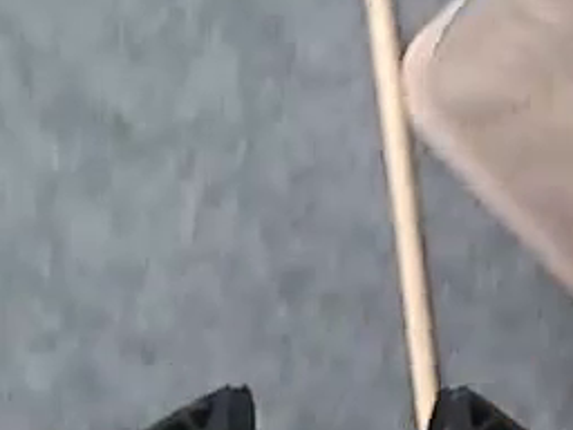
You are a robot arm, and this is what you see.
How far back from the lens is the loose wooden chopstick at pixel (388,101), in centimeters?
Close to 25.5 centimetres.
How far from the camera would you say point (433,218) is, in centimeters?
25.5 centimetres.
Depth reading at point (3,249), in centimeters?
I'd say 25.2 centimetres.
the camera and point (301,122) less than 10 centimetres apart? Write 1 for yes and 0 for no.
0
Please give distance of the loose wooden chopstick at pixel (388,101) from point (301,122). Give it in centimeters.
My estimate is 2.3 centimetres.
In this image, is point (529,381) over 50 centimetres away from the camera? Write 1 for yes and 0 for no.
0
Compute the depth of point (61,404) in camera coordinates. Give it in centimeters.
25.1 centimetres or so.
